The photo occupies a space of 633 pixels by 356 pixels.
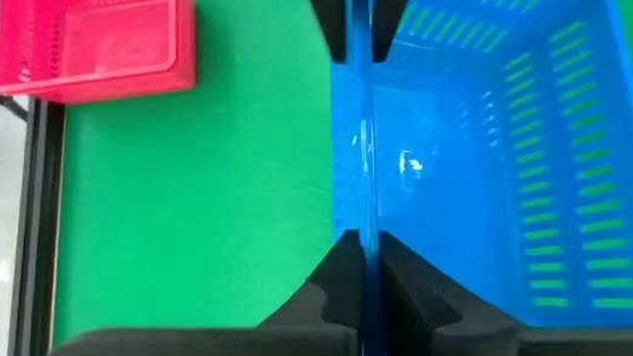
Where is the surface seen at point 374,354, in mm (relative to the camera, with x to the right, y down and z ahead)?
(13, 40, 88)

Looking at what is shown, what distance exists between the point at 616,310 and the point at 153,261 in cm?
31.5

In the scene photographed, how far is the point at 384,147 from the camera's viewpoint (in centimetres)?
20.0

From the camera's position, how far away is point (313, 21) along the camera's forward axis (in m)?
0.347

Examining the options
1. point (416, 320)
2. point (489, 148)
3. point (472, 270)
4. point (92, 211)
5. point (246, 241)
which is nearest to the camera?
point (416, 320)

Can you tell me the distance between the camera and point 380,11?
4.17 inches

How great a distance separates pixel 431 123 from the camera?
0.213 metres

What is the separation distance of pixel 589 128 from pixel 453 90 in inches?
2.89

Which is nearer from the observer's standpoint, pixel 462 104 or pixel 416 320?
pixel 416 320

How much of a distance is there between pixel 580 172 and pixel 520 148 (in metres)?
0.036

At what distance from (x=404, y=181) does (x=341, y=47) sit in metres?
0.097

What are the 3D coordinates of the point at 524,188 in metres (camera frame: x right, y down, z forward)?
(0.109, 0.005, 0.199)

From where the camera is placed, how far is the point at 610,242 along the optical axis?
157mm

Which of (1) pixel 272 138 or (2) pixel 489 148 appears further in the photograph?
(1) pixel 272 138

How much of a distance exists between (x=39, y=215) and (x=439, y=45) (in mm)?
345

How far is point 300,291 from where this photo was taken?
7.1 cm

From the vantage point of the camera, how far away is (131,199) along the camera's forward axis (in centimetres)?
34.4

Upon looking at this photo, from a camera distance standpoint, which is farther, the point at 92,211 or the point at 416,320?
the point at 92,211

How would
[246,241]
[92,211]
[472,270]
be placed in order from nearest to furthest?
[472,270] < [246,241] < [92,211]

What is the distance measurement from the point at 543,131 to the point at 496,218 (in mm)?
50

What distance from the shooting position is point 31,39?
0.340 metres

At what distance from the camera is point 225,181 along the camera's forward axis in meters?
0.333

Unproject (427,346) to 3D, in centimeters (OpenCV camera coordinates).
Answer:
(1.7, 2.6, 5.9)
